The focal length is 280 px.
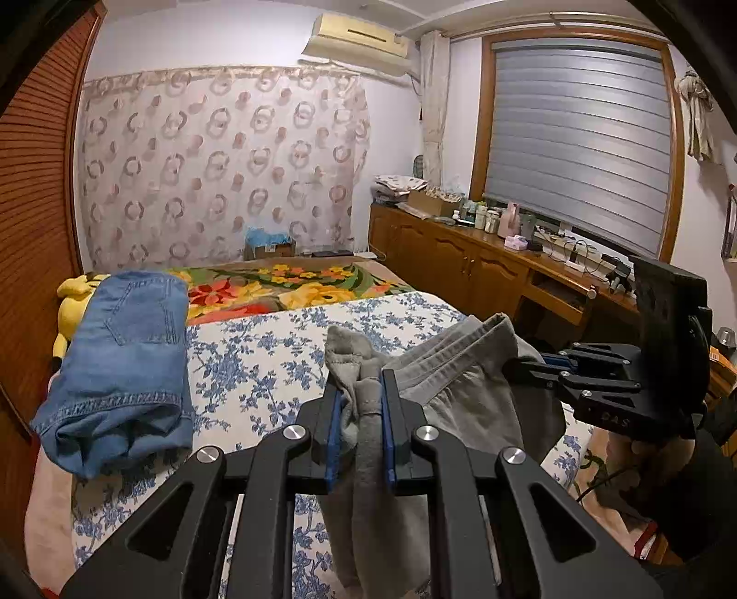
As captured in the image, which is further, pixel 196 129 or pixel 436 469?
pixel 196 129

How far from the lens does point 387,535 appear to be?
0.085m

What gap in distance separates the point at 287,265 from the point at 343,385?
4.518ft

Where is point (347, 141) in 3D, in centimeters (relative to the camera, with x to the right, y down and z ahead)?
(-9.8, -129.0, 189.8)

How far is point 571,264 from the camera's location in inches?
48.99

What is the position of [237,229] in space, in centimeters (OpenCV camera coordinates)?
(-86.9, -57.6, 183.4)

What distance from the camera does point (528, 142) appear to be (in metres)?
1.396

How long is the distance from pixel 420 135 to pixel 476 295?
157.6 centimetres

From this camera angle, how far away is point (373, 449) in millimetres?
94

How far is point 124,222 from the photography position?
4.485 ft

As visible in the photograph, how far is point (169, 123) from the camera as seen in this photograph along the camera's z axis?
1238 millimetres

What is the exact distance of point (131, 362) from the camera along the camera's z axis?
202 mm

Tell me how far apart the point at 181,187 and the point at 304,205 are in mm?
914

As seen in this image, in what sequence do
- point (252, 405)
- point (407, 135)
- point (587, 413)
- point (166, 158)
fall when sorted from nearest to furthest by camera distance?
1. point (587, 413)
2. point (252, 405)
3. point (166, 158)
4. point (407, 135)

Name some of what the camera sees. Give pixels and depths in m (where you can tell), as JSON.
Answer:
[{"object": "bright flowered blanket", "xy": [286, 286], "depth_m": 1.199}, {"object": "waistband", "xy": [442, 364], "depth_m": 0.140}, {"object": "cluttered wooden cabinet", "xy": [484, 272], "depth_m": 1.469}, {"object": "yellow plush toy", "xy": [76, 300]}]

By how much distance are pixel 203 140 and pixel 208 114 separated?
18.8cm

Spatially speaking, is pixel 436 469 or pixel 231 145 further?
pixel 231 145

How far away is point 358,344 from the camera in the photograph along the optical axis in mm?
136
